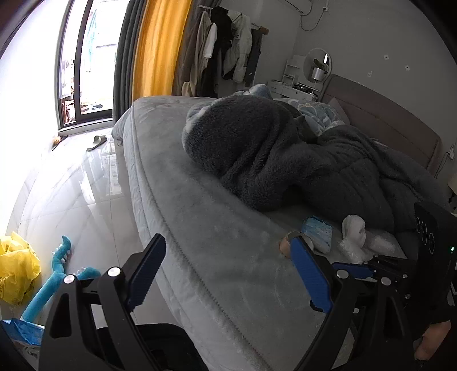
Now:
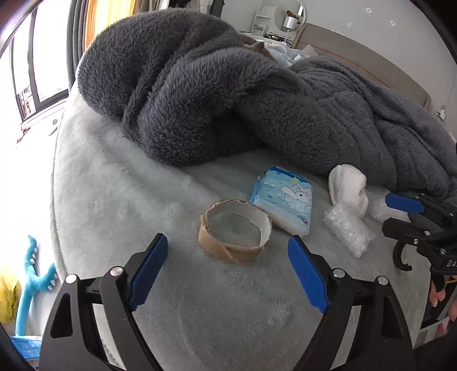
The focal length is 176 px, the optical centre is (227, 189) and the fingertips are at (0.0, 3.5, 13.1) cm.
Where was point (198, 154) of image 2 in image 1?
[274, 206]
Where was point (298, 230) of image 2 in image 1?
[324, 249]
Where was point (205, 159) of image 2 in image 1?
[276, 208]
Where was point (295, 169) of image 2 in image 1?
[323, 217]
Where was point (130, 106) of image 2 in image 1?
[234, 169]
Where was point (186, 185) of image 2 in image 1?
[268, 222]
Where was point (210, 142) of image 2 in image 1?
[282, 200]
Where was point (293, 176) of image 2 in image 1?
[322, 221]
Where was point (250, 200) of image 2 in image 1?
[302, 232]
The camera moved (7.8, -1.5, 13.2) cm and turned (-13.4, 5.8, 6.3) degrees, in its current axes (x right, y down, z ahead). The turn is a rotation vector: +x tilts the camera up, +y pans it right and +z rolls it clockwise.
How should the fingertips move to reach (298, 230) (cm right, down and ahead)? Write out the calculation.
Same point in image 1: (324, 249)
Lens distortion: too large to triangulate
Estimated depth ≈ 13.6 cm
Right of the camera ≈ 5.9 cm
Down from the camera ≈ 3.5 cm
Offset = (right, down, depth) - fingertips = (5.9, 3.5, 13.6) - (0.0, 3.5, 13.1) = (5.9, 0.0, 0.5) cm
Between the fingers? no
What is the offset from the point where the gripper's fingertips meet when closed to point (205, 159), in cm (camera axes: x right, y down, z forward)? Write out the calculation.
Same point in image 1: (276, 208)
Lens distortion: small
Without the rotation = (276, 208) rotated by (13.4, -5.8, -6.3) degrees = (257, 162)
Shift in x = 257 - 205 = 52 px
Pixels from centre = 257 - 227 = 30 px
Depth = (focal length * move right - pixels from centre * move ahead) / shift = (176 * 7.8 - 30 * 13.2) / 52 = (1372.8 - 396) / 52 = 976.8 / 52 = 18.8 cm
Right of the camera = (x - centre x) * depth / focal length = (205 - 227) * 18.8 / 176 = -2.4 cm
Down from the camera = (y - centre y) * depth / focal length = (159 - 189) * 18.8 / 176 = -3.2 cm
Offset = (right, down, depth) - fingertips = (-2.4, -3.2, 18.8) - (0.0, 3.5, 13.1) = (-2.4, -6.7, 5.7) cm
Between the fingers? no
